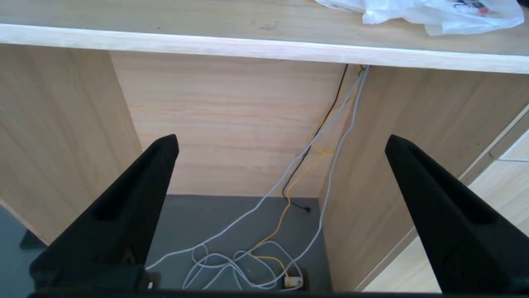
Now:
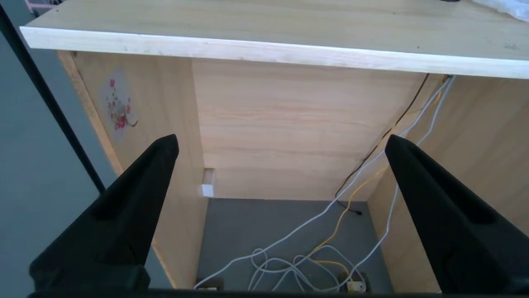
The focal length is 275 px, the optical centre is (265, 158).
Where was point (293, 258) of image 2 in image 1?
[234, 254]
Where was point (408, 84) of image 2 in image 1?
[329, 77]
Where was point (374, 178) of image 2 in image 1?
[317, 173]
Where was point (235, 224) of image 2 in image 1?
[180, 218]
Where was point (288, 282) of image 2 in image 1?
[224, 277]
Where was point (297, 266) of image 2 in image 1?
[236, 262]
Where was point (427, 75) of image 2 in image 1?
[346, 67]
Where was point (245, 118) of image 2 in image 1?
[174, 113]
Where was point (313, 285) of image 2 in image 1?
[250, 280]
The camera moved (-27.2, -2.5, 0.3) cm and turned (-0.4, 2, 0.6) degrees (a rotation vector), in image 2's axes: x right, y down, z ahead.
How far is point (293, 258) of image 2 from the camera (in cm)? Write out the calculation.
In image 1: (234, 254)
Lens distortion: small
Corrected for the turn = (234, 254) rotated by (0.4, -2, -0.6) degrees = (225, 253)
Shift in x = 225 - 293 = -68 px
Pixels from centre = 225 - 265 = -40 px
Depth = (focal length × move right - pixels from centre × move ahead) / shift = (275 × (-27.2) - (-40) × 0.3) / (-68) = (-7480 - (-12)) / (-68) = -7468 / (-68) = 109.8 cm
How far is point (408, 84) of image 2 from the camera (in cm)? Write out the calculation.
In image 1: (329, 77)
Lens distortion: small
Corrected for the turn = (329, 77) rotated by (0.4, -2, -0.6) degrees = (318, 75)
Shift in x = 318 - 408 = -90 px
Pixels from centre = 318 - 265 = 53 px
Depth = (focal length × move right - pixels from centre × move ahead) / shift = (275 × (-27.2) - 53 × 0.3) / (-90) = (-7480 - 15.9) / (-90) = -7495.9 / (-90) = 83.3 cm
